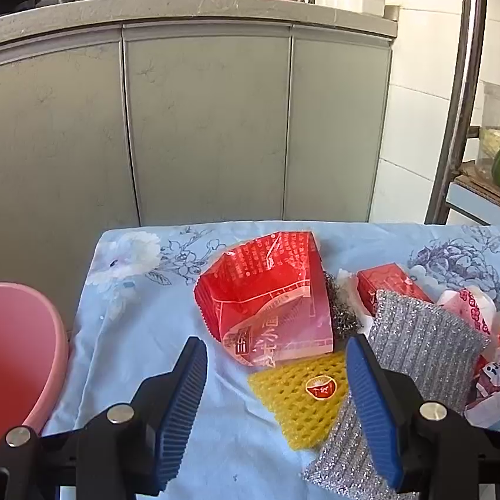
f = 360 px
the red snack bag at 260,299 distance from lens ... 213 mm
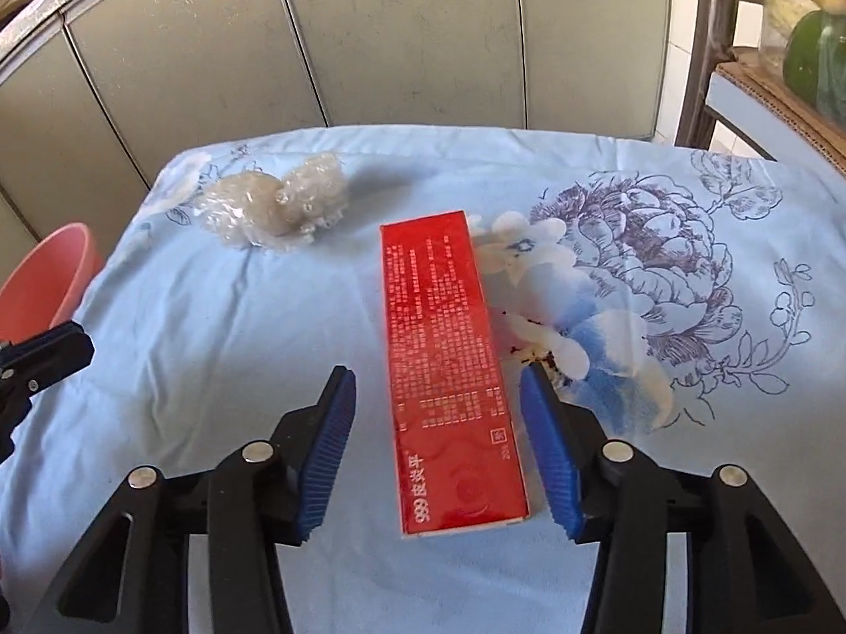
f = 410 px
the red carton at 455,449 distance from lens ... 124 mm
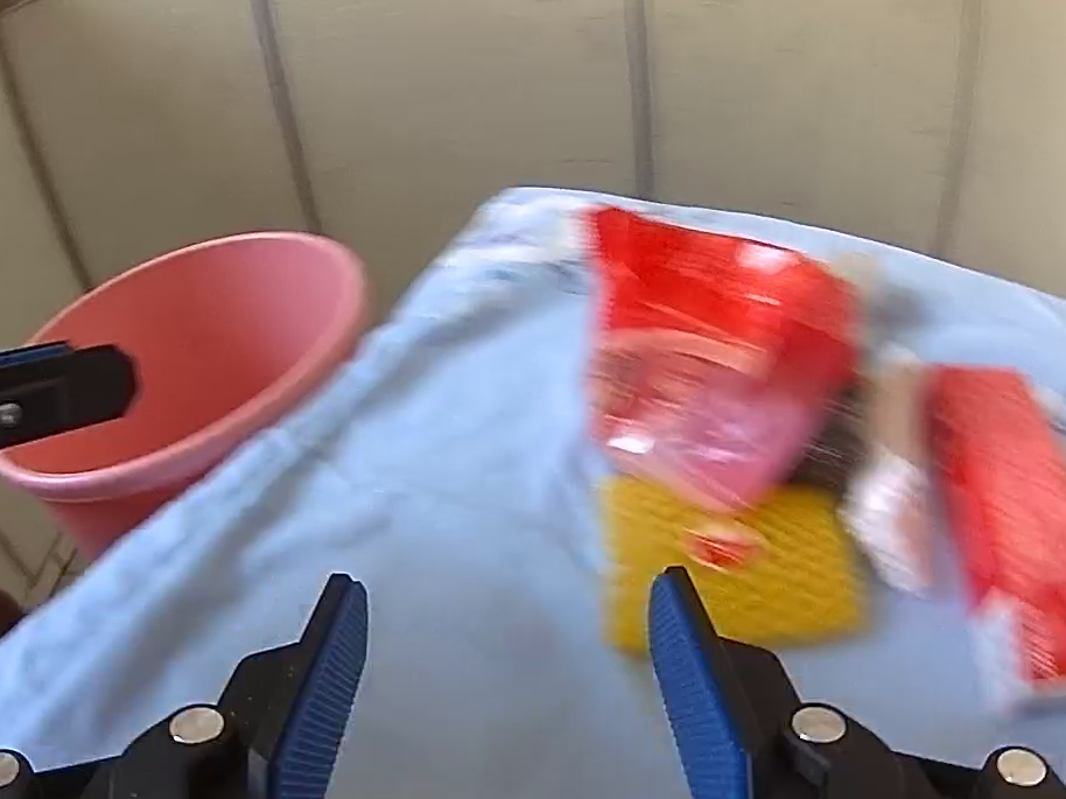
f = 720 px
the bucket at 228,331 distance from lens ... 451 mm
